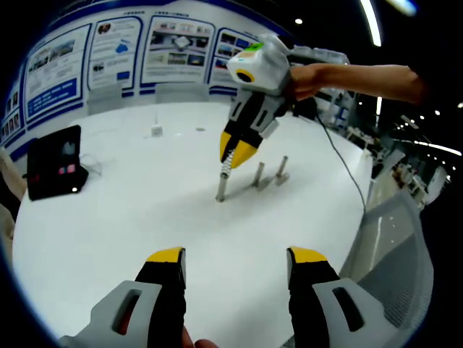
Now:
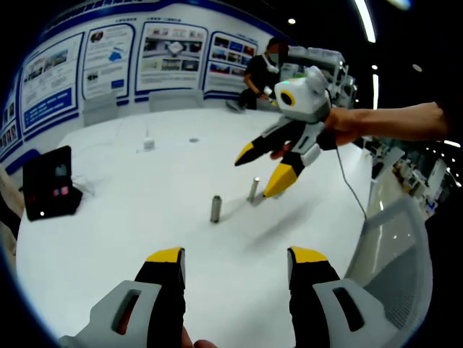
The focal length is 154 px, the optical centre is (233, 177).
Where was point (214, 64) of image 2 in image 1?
[220, 60]
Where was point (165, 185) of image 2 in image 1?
[171, 169]
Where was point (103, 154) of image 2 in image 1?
[110, 140]
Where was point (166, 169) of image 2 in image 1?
[172, 154]
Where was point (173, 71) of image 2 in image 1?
[179, 65]
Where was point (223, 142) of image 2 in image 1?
hidden
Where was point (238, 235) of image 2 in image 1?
[242, 217]
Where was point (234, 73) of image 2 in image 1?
hidden
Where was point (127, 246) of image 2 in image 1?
[131, 223]
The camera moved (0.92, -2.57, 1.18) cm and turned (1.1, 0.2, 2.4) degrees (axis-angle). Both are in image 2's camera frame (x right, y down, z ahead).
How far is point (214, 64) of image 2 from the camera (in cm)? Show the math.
In image 1: (220, 60)
Lens distortion: too large to triangulate
Depth ≈ 184.3 cm
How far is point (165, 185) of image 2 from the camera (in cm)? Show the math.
In image 1: (171, 169)
Lens distortion: too large to triangulate
Depth ≈ 31.7 cm
